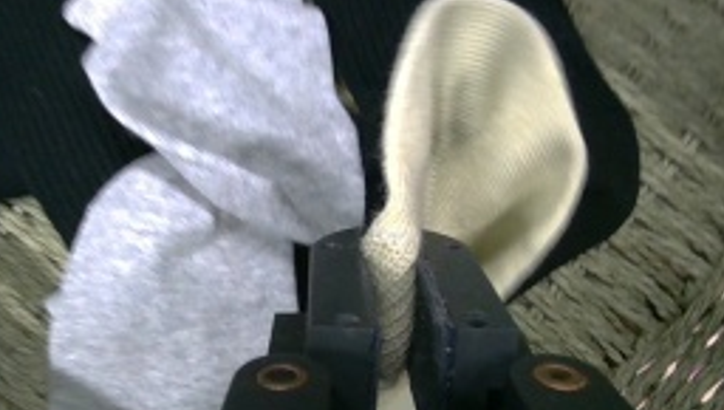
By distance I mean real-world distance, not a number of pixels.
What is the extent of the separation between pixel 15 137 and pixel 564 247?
0.174 metres

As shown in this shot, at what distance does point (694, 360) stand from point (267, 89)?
143 mm

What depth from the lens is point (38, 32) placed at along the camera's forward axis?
0.188m

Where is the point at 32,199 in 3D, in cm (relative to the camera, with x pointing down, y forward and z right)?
(-0.2, 19.9, -11.0)

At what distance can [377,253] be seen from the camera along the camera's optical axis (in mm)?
104

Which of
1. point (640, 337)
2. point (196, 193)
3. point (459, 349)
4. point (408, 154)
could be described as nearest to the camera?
point (459, 349)

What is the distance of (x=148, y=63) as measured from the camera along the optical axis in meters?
0.166

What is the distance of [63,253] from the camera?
0.200 metres

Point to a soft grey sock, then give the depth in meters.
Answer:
(199,117), 0.172 meters

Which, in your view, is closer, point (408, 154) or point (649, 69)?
point (408, 154)

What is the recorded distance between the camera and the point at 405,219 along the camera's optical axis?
4.30 inches

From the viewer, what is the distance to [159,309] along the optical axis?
170 millimetres

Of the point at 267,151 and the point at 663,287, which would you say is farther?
the point at 663,287

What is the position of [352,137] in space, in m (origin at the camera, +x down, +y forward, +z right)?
(-0.021, 0.190, -0.003)

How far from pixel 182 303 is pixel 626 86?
0.152 meters

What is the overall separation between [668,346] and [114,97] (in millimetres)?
172

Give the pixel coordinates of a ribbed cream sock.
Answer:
(473, 145)

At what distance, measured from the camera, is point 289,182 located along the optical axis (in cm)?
17.8

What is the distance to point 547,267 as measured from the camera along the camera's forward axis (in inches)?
7.67
